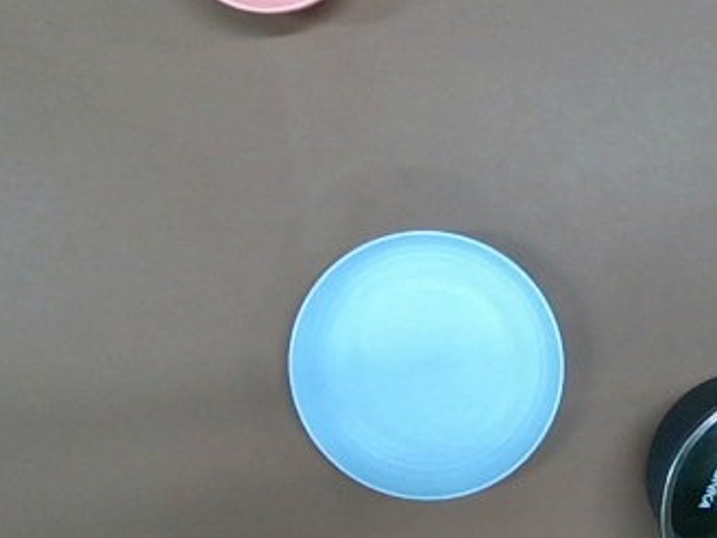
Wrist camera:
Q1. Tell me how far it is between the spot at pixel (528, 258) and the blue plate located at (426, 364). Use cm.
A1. Roughly 11.1 cm in a straight line.

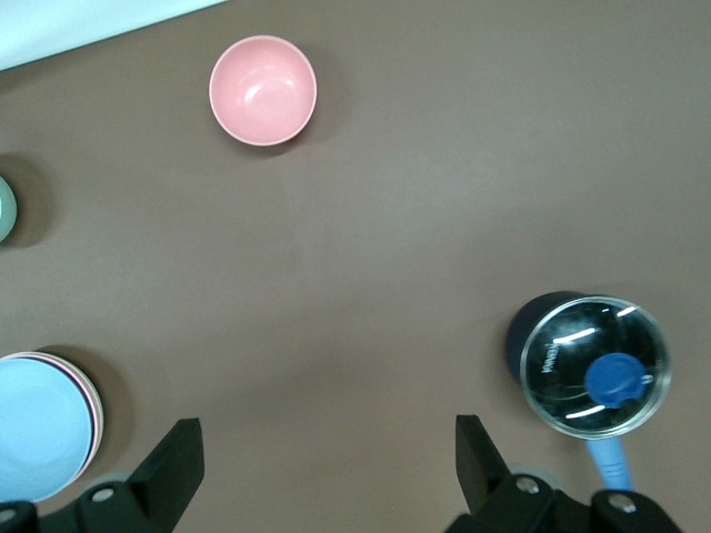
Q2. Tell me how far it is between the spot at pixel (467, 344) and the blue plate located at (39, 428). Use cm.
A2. Roughly 62.4 cm in a straight line.

